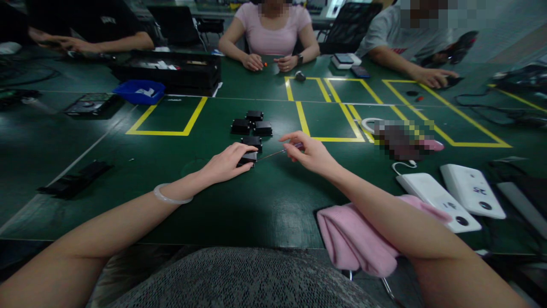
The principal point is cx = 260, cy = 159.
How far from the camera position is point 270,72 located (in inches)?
27.07

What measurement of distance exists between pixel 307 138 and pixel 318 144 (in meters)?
0.025

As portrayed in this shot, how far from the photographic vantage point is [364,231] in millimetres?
227

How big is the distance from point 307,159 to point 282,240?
0.701ft

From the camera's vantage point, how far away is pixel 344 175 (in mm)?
230

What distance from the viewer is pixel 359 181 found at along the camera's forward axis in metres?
0.226

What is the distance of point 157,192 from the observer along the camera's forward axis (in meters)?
0.237

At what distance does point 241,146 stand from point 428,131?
0.600 m

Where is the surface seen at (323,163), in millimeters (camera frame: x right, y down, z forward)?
(111, 9, 238)

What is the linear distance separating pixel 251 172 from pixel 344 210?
0.702 feet

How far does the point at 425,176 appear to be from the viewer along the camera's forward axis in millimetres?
308

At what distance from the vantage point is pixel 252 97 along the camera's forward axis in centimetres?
54.6

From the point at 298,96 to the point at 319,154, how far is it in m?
0.463

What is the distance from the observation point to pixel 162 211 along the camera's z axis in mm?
236

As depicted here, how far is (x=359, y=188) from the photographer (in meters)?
0.224

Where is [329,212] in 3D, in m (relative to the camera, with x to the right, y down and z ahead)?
(0.129, 0.134, 0.254)

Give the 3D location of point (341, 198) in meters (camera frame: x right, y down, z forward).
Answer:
(0.178, 0.115, 0.296)

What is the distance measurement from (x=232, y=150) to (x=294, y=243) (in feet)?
0.890
